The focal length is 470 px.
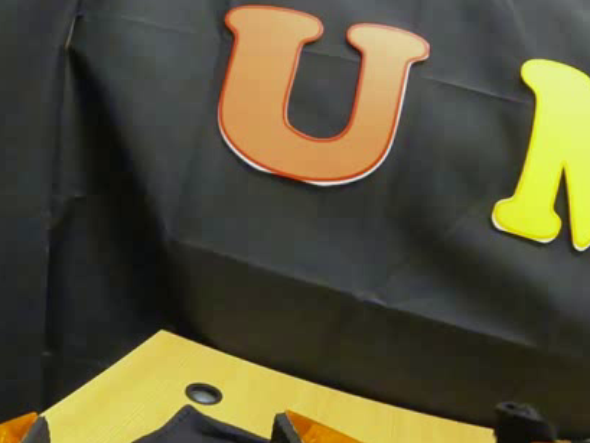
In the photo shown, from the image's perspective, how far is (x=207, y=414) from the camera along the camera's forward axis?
52.6 cm

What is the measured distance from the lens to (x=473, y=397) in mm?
650

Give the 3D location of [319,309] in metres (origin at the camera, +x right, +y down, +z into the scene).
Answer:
(0.040, 0.146, 0.672)

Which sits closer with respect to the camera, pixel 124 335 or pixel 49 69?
pixel 49 69

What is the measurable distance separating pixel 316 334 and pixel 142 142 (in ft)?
1.40

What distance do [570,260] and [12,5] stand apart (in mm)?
929

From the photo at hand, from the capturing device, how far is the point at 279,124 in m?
0.66

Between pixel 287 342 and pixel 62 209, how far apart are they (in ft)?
1.46

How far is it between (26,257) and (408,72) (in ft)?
2.24

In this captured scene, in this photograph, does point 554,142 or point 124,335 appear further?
point 124,335

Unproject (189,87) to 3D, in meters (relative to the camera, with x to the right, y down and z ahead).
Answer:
(-0.153, -0.236, 0.670)

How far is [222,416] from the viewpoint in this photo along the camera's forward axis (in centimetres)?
53.1

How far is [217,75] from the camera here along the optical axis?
0.68m

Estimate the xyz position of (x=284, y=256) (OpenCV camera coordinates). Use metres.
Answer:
(-0.014, 0.057, 0.668)

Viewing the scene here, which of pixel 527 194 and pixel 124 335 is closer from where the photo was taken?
pixel 527 194

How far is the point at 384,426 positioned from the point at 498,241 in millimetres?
334

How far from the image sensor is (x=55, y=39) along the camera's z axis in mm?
614

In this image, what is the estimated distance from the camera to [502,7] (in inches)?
22.90

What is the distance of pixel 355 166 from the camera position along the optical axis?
64.8 cm

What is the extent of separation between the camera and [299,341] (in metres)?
0.69

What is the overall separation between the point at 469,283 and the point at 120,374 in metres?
0.51
